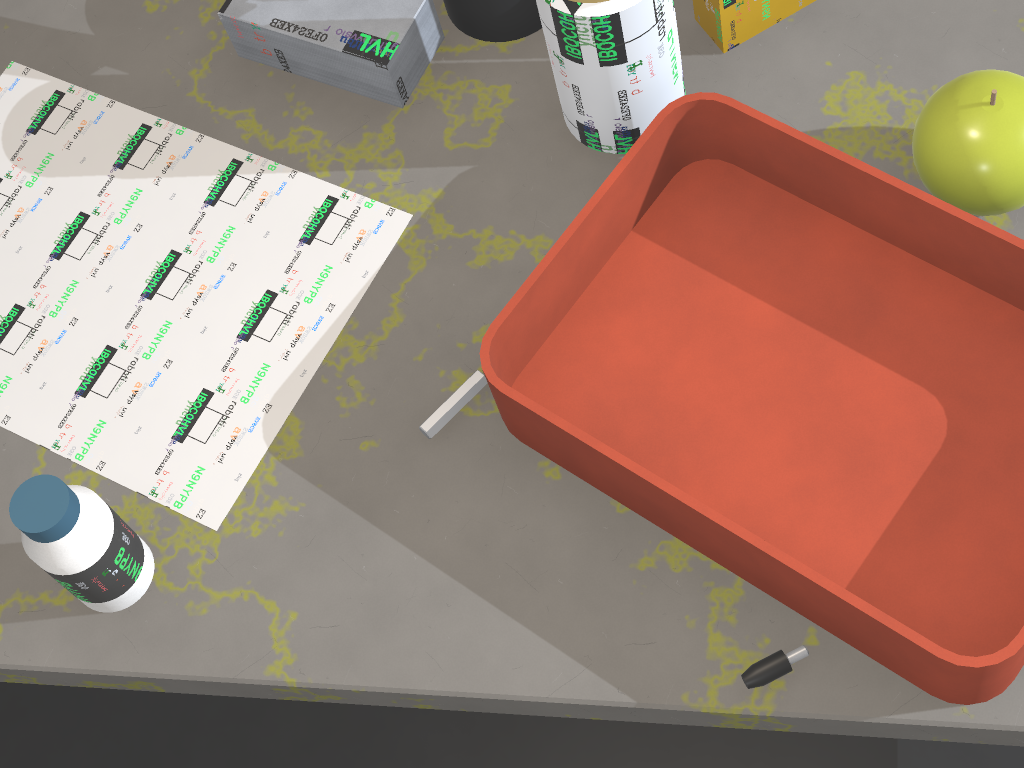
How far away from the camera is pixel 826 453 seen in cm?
83.6

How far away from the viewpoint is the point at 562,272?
86.6 centimetres

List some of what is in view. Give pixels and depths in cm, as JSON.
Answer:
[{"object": "plug", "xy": [772, 667], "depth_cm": 78.4}, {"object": "bin", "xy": [793, 384], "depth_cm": 85.6}]

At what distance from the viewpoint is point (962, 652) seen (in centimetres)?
78.0

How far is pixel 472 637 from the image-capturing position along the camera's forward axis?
827mm

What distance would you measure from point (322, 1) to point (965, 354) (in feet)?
1.366

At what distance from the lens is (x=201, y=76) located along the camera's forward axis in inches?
40.03

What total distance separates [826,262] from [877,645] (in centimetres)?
21.8

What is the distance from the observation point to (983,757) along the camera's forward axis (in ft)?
5.273

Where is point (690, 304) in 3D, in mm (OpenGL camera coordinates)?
(94, 42, -886)

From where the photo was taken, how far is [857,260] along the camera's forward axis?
881 millimetres

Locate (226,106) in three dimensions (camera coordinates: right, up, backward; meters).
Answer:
(-0.171, 0.166, -1.003)

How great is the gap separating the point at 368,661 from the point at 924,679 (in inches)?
10.54

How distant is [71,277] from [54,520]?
221 millimetres

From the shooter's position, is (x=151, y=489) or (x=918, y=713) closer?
(x=918, y=713)

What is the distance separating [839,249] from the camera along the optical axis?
2.907 feet

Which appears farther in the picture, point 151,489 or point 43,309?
point 43,309

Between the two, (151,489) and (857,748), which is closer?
(151,489)
